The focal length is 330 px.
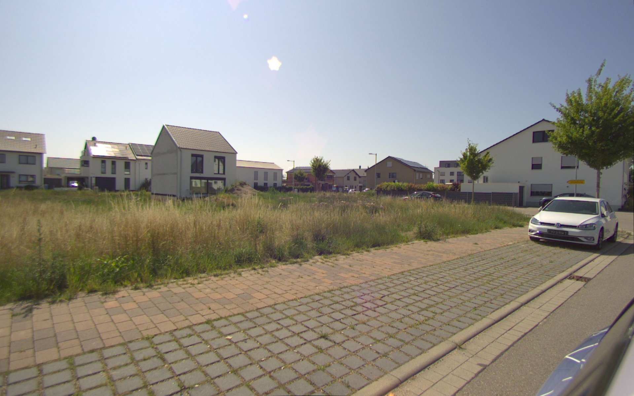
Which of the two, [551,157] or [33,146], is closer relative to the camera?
[551,157]

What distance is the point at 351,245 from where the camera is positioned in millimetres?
7708

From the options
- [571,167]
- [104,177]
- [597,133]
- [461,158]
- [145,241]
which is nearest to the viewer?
[145,241]

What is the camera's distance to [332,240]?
7831 mm

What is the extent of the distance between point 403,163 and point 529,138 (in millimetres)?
41766

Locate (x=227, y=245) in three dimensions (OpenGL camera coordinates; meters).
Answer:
(-1.60, -0.91, -6.13)

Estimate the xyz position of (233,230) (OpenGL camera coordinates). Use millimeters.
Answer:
(-1897, -853, -7901)

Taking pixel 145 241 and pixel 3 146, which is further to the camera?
pixel 3 146

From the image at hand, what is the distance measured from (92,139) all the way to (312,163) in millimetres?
45017

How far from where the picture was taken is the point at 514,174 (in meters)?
37.5

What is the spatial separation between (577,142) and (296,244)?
13628 mm

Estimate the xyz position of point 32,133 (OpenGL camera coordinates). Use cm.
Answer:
(-4704, 980, -5505)

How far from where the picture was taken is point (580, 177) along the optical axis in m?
33.3

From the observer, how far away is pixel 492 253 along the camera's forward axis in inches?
308

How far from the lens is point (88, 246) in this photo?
494 cm

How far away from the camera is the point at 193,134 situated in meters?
45.5

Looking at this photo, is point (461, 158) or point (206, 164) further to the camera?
point (206, 164)

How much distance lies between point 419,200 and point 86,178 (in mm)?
61522

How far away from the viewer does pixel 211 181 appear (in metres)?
51.2

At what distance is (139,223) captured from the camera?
18.5 ft

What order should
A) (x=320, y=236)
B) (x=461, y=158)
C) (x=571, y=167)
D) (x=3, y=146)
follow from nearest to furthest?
(x=320, y=236), (x=461, y=158), (x=571, y=167), (x=3, y=146)

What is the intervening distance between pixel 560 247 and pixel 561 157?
31.9 m

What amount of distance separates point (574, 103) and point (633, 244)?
639 centimetres
